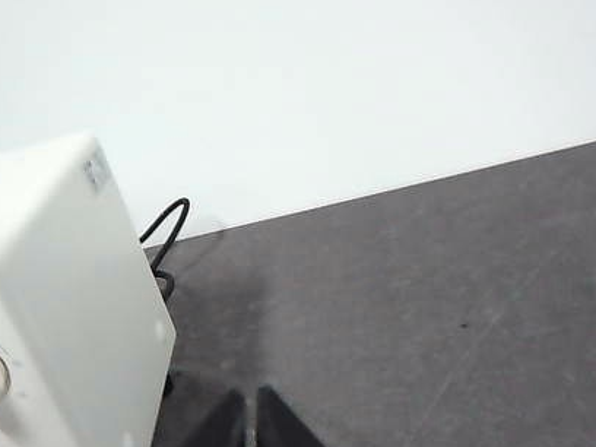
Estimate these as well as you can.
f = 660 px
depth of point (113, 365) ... 37.4 centimetres
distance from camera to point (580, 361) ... 43.4 centimetres
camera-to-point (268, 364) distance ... 50.7 centimetres
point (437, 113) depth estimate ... 72.4 centimetres
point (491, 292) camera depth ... 52.7 centimetres
